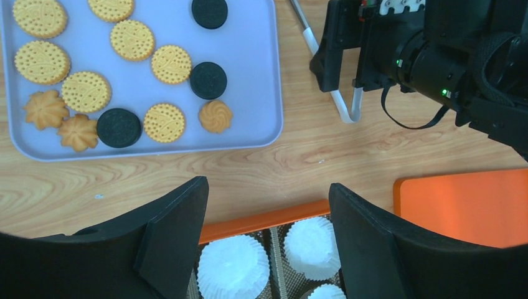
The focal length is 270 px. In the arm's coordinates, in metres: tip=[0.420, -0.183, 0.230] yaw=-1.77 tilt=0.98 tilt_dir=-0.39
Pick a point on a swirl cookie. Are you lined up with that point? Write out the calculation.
Swirl cookie: at (215, 112)
Spot straight below the gripper: (227, 177)
Offset right in the picture ≈ -0.019 m
Offset up in the picture ≈ 0.083 m
Picture right, in the arm's axes = (cos(yaw), sin(yaw)) = (cos(-1.77), sin(-1.77)) = (-0.198, -0.980)
Picture up, in the arm's axes = (-sin(yaw), cos(yaw)) = (0.980, -0.198)
Move = offset right × picture right + offset up × picture up = -0.019 × (-0.198, -0.980) + 0.083 × (0.980, -0.198) = (0.085, 0.002) m
Target = tip + move = (0.420, -0.183) + (0.085, 0.002) = (0.505, -0.181) m
Distance to move = √(0.085² + 0.002²) = 0.085 m
Lined up (within 0.02 m)? 0.085 ≥ 0.02, so no
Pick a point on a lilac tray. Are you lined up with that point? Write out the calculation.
Lilac tray: at (239, 46)
Spot straight below the gripper: (227, 177)
Offset right in the picture ≈ 0.010 m
Offset up in the picture ≈ 0.176 m
Picture right, in the arm's axes = (cos(yaw), sin(yaw)) = (cos(-1.77), sin(-1.77)) = (-0.198, -0.980)
Picture up, in the arm's axes = (-sin(yaw), cos(yaw)) = (0.980, -0.198)
Move = offset right × picture right + offset up × picture up = 0.010 × (-0.198, -0.980) + 0.176 × (0.980, -0.198) = (0.170, -0.045) m
Target = tip + move = (0.420, -0.183) + (0.170, -0.045) = (0.590, -0.228) m
Distance to move = √(0.170² + (-0.045)²) = 0.176 m
Lined up (within 0.02 m)? 0.176 ≥ 0.02, so no
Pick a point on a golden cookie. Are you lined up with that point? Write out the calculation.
Golden cookie: at (86, 91)
Spot straight below the gripper: (227, 177)
Offset right in the picture ≈ -0.164 m
Offset up in the picture ≈ 0.096 m
Picture right, in the arm's axes = (cos(yaw), sin(yaw)) = (cos(-1.77), sin(-1.77)) = (-0.198, -0.980)
Picture up, in the arm's axes = (-sin(yaw), cos(yaw)) = (0.980, -0.198)
Move = offset right × picture right + offset up × picture up = -0.164 × (-0.198, -0.980) + 0.096 × (0.980, -0.198) = (0.127, 0.142) m
Target = tip + move = (0.420, -0.183) + (0.127, 0.142) = (0.547, -0.041) m
Distance to move = √(0.127² + 0.142²) = 0.191 m
Lined up (within 0.02 m)? 0.191 ≥ 0.02, so no
